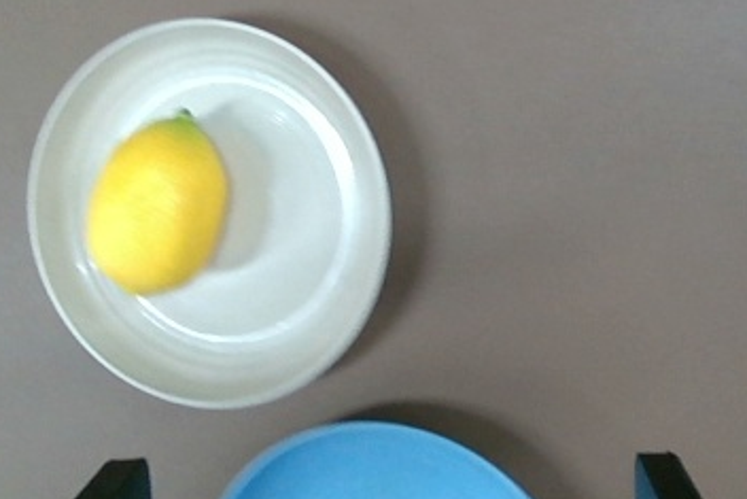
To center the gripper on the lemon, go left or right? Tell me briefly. Going by the photo, left.
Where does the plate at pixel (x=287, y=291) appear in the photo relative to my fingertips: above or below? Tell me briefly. In the photo, the plate at pixel (x=287, y=291) is above the fingertips.
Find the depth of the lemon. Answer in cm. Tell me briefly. 37.8 centimetres from the camera.
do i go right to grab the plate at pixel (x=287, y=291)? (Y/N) N
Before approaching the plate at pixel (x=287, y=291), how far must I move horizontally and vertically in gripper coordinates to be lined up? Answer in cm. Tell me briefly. Go 7.1 centimetres to the left and 3.4 centimetres down.
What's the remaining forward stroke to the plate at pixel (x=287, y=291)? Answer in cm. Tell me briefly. About 26.0 centimetres, forward only.
